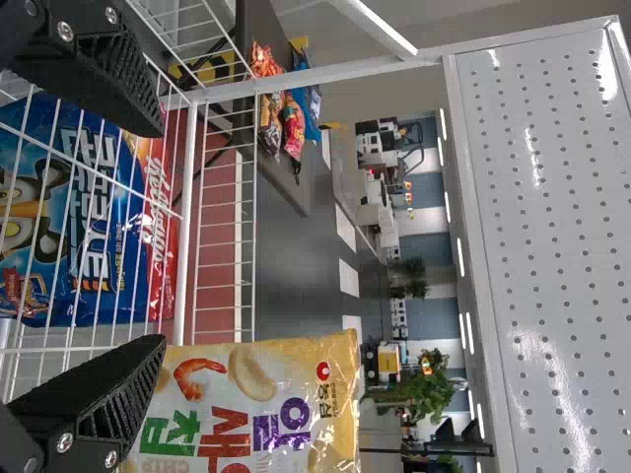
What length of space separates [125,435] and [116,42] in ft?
0.39

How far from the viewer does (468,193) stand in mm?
419

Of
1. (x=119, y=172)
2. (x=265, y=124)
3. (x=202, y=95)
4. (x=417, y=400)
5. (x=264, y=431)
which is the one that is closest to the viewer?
(x=264, y=431)

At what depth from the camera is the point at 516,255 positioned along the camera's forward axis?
0.39 metres

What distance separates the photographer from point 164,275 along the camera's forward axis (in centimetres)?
48.3

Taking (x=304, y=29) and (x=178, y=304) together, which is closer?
(x=178, y=304)

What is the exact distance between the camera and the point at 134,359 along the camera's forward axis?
13.0 centimetres

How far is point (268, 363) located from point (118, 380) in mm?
269

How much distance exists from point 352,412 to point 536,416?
0.17 metres

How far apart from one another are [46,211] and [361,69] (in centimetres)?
40.0

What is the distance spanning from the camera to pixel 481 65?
0.46m

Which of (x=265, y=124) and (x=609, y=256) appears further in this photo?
(x=265, y=124)

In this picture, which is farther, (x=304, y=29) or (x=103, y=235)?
(x=304, y=29)

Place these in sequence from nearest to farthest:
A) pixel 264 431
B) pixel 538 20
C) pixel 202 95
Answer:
pixel 264 431, pixel 202 95, pixel 538 20

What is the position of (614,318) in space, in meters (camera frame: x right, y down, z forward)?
(0.277, 0.080, 0.361)

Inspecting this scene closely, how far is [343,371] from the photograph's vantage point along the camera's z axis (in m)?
0.38

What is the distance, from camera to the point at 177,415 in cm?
36.2

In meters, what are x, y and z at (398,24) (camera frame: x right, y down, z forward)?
(0.382, -1.022, 1.869)

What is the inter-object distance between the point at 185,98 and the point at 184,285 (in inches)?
10.39

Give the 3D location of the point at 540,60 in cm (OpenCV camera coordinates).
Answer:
(25.3, -20.0, 44.2)

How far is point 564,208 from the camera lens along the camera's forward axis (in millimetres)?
395

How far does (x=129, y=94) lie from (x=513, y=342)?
385 millimetres

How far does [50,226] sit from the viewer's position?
40.6 cm
